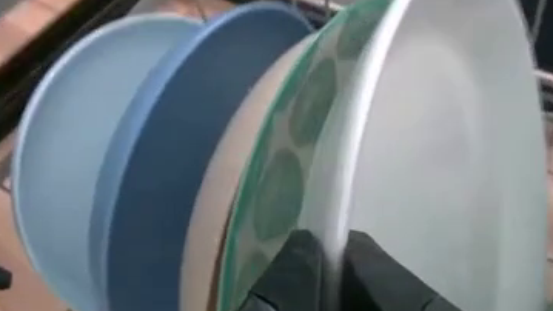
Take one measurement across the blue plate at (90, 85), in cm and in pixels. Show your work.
Real size: about 13.7 cm
Edges: (40, 272), (132, 17)
Size in pixels = sqrt((132 - 40)^2 + (272 - 17)^2) = 271 px
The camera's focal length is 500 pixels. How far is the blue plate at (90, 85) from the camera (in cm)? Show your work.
Depth = focal length * real size / size in pixels = 500 * 13.7 / 271 = 25.3 cm
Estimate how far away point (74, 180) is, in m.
0.253
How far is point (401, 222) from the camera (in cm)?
17.3
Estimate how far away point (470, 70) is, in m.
0.190
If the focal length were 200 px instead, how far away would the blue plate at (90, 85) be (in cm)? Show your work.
Depth = focal length * real size / size in pixels = 200 * 13.7 / 271 = 10.1 cm
